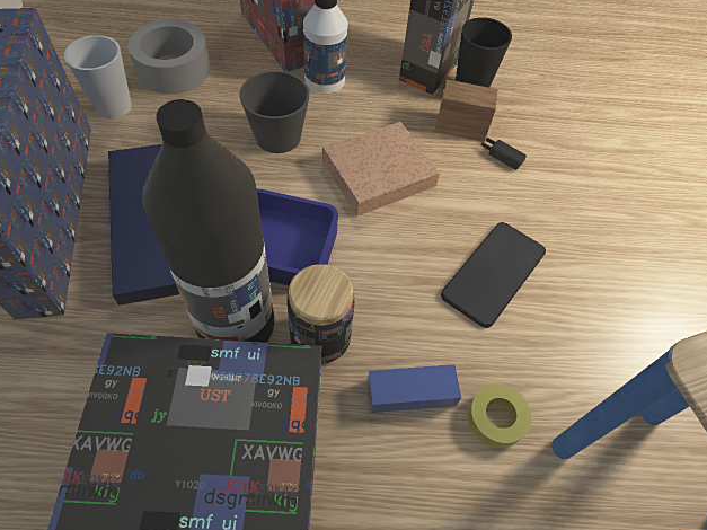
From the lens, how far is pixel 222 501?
47.3 cm

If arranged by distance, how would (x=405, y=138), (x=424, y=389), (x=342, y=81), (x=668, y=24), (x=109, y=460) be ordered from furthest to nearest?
1. (x=668, y=24)
2. (x=342, y=81)
3. (x=405, y=138)
4. (x=424, y=389)
5. (x=109, y=460)

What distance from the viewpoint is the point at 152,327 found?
63.3cm

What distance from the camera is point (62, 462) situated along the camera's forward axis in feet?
1.809

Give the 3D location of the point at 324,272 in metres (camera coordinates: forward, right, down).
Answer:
(0.558, -0.029, 0.007)

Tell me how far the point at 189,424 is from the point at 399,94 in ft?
1.901

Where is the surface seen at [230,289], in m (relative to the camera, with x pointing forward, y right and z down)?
(0.497, -0.108, 0.021)

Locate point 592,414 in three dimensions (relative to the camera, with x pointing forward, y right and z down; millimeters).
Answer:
(499, 212, 132)

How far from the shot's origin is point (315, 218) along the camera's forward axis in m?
0.720

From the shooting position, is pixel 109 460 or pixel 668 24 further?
pixel 668 24

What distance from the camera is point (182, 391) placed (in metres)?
0.521

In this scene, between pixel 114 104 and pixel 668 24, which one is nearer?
pixel 114 104

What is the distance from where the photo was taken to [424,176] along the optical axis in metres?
0.737

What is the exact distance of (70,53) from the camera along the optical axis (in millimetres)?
742

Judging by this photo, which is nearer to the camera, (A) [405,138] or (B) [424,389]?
(B) [424,389]

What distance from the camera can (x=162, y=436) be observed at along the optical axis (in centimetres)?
49.9

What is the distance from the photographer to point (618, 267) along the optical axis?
0.711 meters

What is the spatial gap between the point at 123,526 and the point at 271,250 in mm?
339

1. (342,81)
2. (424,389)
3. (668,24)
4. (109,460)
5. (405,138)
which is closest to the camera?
(109,460)

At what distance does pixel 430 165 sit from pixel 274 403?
387 millimetres

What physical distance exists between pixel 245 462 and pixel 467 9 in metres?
0.677

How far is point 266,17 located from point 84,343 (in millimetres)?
536

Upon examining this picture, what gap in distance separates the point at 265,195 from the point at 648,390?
0.471 metres
